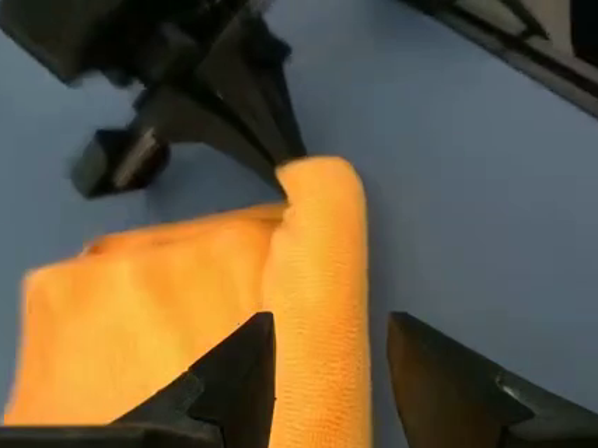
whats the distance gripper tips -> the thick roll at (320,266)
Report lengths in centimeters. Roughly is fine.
The thick roll at (320,266) lies roughly 8 cm from the fingertips.

